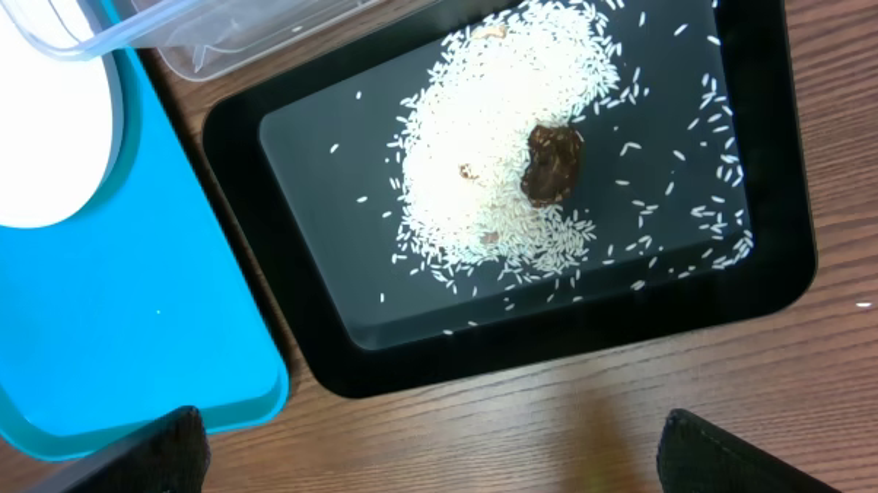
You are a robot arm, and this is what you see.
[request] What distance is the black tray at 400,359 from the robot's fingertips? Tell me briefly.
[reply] 22.3 centimeters from the fingertips.
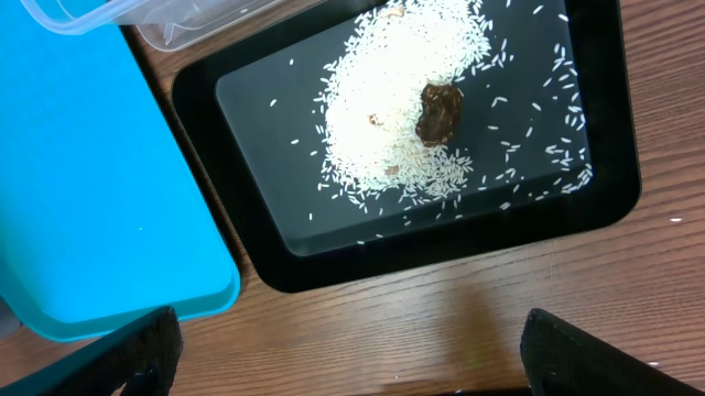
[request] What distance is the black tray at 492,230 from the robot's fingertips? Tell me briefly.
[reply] 20.9 centimeters from the fingertips.
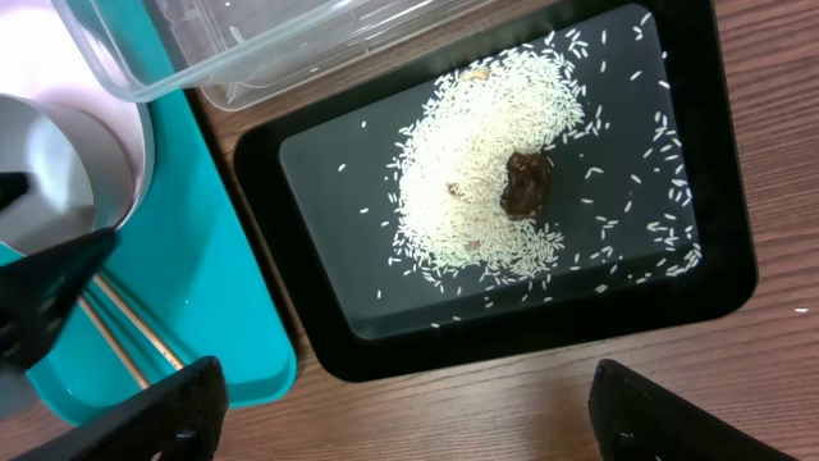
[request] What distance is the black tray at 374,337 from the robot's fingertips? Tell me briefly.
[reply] 23.8 centimeters from the fingertips.
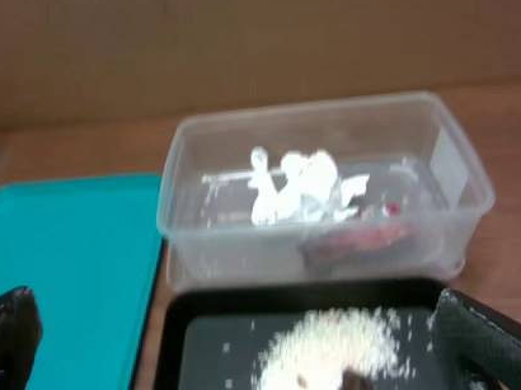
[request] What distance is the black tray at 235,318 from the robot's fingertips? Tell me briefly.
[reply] 35.4 centimeters from the fingertips.
